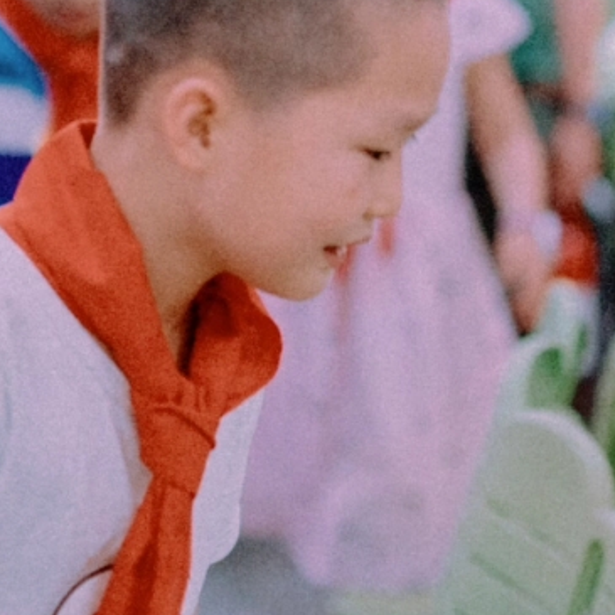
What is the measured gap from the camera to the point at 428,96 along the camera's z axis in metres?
1.01

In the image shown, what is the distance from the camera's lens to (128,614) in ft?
3.23

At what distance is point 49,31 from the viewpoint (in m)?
1.94

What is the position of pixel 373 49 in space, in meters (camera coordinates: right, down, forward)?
(0.03, -0.14, 0.97)

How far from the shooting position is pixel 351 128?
977 millimetres

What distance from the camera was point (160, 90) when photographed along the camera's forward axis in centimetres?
98

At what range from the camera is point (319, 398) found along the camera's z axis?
114 inches

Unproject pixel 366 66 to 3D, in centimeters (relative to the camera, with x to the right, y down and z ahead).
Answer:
(3, -13, 97)

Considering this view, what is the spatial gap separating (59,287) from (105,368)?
0.16 ft

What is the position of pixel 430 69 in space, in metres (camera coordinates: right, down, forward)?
(0.07, -0.13, 1.00)

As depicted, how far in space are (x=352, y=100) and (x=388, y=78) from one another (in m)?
0.02

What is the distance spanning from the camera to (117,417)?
0.98 m

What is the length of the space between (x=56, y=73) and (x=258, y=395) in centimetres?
93

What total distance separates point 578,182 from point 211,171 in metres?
2.08

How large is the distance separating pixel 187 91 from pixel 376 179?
0.11 metres

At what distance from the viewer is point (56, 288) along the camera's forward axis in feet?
3.16

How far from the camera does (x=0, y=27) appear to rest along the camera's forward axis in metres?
1.97
